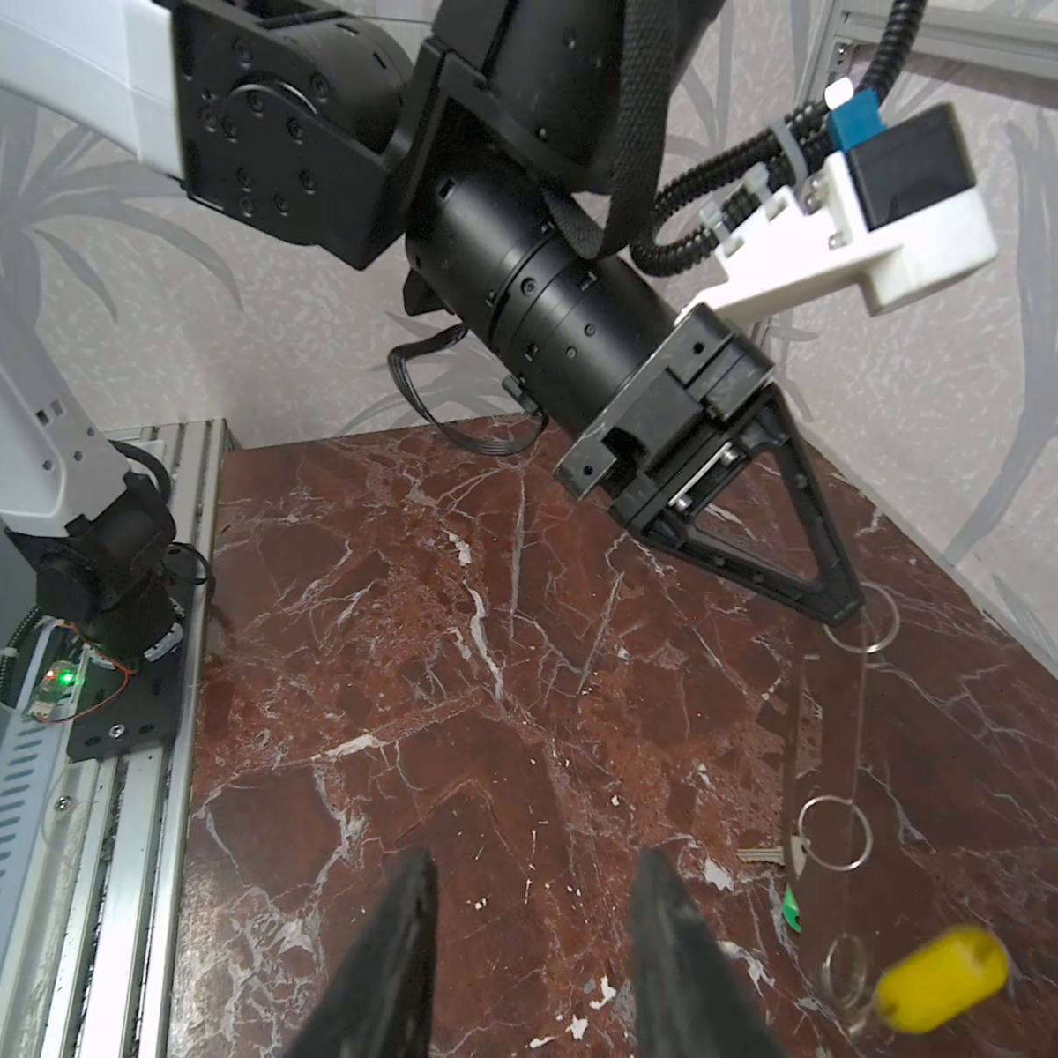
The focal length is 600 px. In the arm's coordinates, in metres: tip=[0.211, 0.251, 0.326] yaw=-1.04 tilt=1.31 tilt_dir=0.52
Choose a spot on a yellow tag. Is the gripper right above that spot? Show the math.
Yellow tag: pixel (950, 975)
Where the gripper would land: below the picture
Error right in the picture ≈ 0.235 m
Error up in the picture ≈ 0.051 m
Picture right, in the arm's axes = (cos(yaw), sin(yaw)) = (cos(-1.04), sin(-1.04)) = (0.506, -0.862)
Picture up, in the arm's axes = (-sin(yaw), cos(yaw)) = (0.862, 0.506)
Move = error right · picture right + error up · picture up = 0.235 · (0.506, -0.862) + 0.051 · (0.862, 0.506) = (0.163, -0.177) m
Goal = tip + move = (0.211, 0.251) + (0.163, -0.177) = (0.374, 0.074) m
Length of the move = √(0.163² + (-0.177)²) = 0.241 m
Lined up (within 0.02 m)? 0.241 ≥ 0.02, so no
